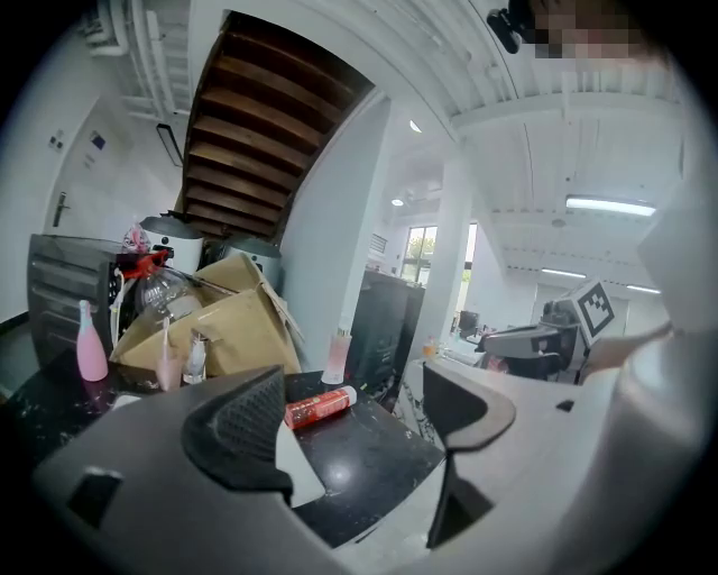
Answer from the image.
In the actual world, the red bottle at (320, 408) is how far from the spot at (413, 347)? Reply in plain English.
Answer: About 50.2 in, straight-line.
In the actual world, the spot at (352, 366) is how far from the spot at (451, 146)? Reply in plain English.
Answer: About 83.0 in, straight-line.
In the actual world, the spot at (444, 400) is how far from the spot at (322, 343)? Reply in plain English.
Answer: About 40.6 in, straight-line.
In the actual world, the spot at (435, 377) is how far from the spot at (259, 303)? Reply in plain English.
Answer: About 18.3 in, straight-line.
